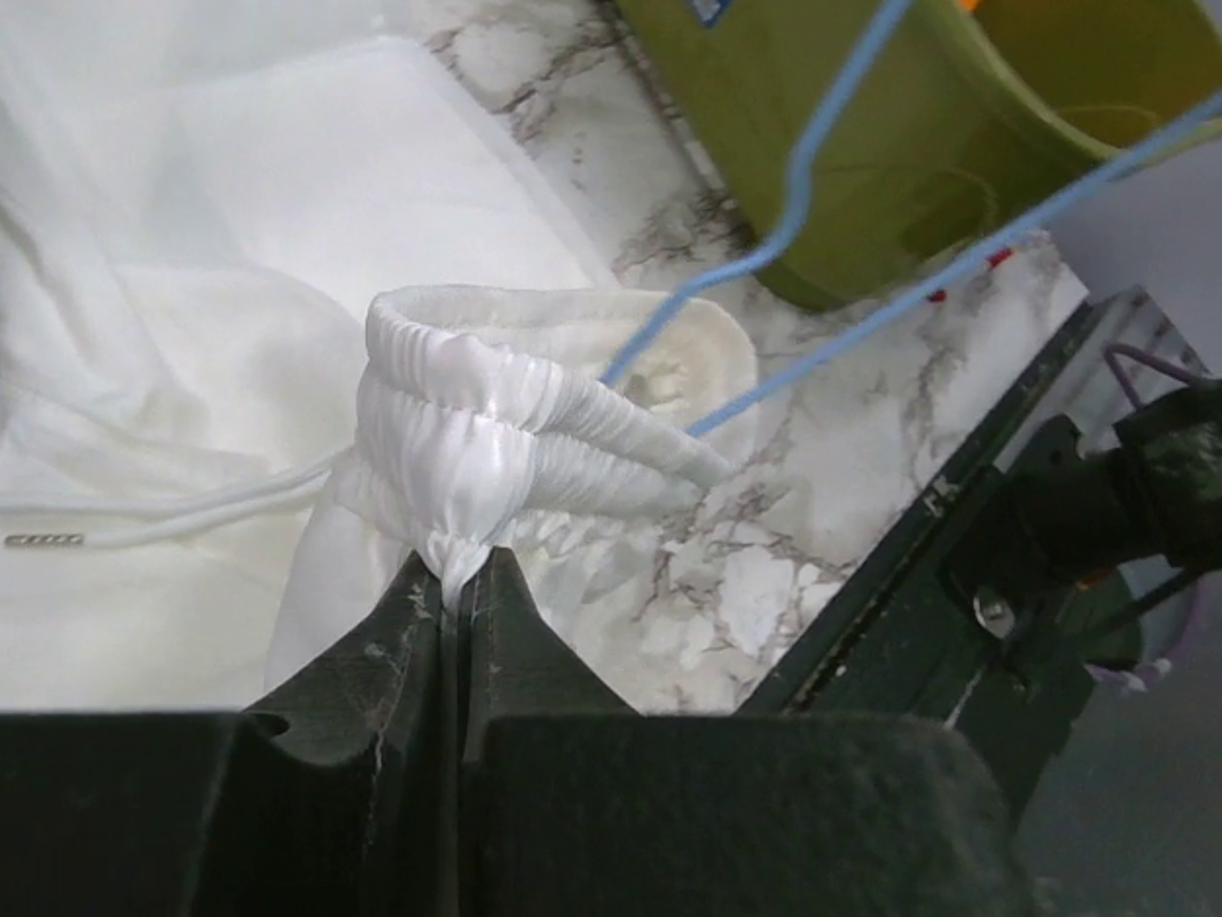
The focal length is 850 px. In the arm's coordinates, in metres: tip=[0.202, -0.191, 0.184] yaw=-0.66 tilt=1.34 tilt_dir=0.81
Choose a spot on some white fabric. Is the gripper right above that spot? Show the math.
White fabric: at (231, 165)
Going straight down, the gripper lands at: (464, 565)
Offset right in the picture ≈ -0.046 m
Offset up in the picture ≈ 0.207 m
Picture right, in the arm's axes = (cos(yaw), sin(yaw)) = (cos(-0.66), sin(-0.66)) = (0.790, -0.613)
Picture up, in the arm's axes = (-sin(yaw), cos(yaw)) = (0.613, 0.790)
Move = offset right * picture right + offset up * picture up = -0.046 * (0.790, -0.613) + 0.207 * (0.613, 0.790) = (0.091, 0.192) m
Target = tip + move = (0.202, -0.191) + (0.091, 0.192) = (0.293, 0.001) m
Length of the move = sqrt(0.091^2 + 0.192^2) = 0.212 m
Lined up (within 0.02 m)? 0.212 >= 0.02, so no
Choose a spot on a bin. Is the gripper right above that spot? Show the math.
Bin: at (1013, 87)
Going straight down, the gripper lands at: (464, 565)
Offset right in the picture ≈ 0.229 m
Offset up in the picture ≈ 0.228 m
Picture right, in the arm's axes = (cos(yaw), sin(yaw)) = (cos(-0.66), sin(-0.66)) = (0.790, -0.613)
Picture up, in the arm's axes = (-sin(yaw), cos(yaw)) = (0.613, 0.790)
Move = offset right * picture right + offset up * picture up = 0.229 * (0.790, -0.613) + 0.228 * (0.613, 0.790) = (0.321, 0.040) m
Target = tip + move = (0.202, -0.191) + (0.321, 0.040) = (0.523, -0.151) m
Length of the move = sqrt(0.321^2 + 0.040^2) = 0.323 m
Lined up (within 0.02 m)? 0.323 >= 0.02, so no
